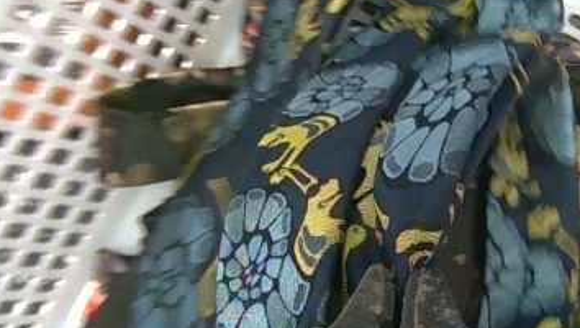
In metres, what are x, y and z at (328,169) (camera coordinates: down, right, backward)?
(0.002, 0.012, -0.217)

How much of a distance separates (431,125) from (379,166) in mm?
19

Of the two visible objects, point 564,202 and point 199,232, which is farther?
point 199,232

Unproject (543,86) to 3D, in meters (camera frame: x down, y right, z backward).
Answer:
(-0.025, 0.079, -0.214)

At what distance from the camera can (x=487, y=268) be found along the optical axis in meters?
0.196

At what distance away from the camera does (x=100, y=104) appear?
10.81 inches

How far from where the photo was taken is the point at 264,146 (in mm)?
242

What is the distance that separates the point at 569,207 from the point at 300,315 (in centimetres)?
8.8

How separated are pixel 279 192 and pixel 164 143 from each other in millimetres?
68

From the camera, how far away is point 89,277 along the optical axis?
31.9cm

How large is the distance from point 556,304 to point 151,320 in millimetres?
149

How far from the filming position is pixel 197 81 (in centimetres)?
29.3

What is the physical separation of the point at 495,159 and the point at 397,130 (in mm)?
31

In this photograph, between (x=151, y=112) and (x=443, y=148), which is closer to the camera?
(x=443, y=148)

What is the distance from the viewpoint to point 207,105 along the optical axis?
285 millimetres

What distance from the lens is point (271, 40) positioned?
0.264 m

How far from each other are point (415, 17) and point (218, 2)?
9.9 cm

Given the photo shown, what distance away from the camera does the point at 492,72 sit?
0.203 m

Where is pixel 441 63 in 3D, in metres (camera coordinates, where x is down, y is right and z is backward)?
(-0.031, 0.047, -0.217)

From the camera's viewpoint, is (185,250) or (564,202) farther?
(185,250)

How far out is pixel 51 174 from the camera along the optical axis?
283 millimetres
